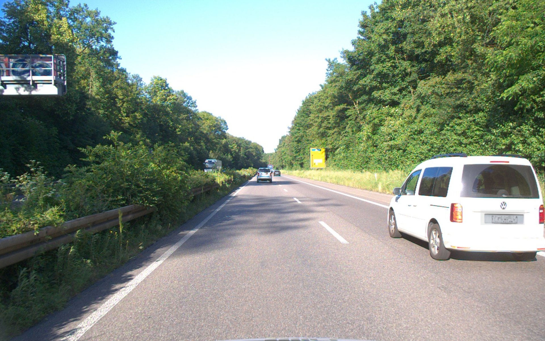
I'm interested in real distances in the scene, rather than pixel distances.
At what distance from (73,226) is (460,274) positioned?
5722mm

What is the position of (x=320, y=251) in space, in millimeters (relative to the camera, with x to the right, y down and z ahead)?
(832, 1534, 8826)

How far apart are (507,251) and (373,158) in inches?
1752

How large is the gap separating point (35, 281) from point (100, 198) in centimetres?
334

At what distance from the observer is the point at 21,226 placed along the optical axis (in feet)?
17.1

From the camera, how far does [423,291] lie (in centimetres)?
589

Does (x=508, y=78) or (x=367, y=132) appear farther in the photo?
(x=367, y=132)

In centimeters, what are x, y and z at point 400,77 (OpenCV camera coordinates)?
(1302, -907, 4828)

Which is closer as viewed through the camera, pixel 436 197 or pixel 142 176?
pixel 436 197

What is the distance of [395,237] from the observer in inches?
424

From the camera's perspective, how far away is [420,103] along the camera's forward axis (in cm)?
3784

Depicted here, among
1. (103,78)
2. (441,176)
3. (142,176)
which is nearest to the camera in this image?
(441,176)

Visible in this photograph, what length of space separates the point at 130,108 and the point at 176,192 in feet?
233

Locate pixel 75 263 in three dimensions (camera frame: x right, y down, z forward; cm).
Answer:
(-261, 118, 593)

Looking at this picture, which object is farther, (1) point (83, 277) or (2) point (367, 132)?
(2) point (367, 132)

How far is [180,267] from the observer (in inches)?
284

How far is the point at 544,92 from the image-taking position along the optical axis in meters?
17.9

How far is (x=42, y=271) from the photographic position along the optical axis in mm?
5687

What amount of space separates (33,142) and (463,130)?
1261 inches

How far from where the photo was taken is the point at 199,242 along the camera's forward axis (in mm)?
9771

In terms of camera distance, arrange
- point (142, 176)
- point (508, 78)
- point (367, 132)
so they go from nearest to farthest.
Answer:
point (142, 176) → point (508, 78) → point (367, 132)

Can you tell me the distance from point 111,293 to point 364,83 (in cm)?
4775

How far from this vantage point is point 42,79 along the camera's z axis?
2259 centimetres
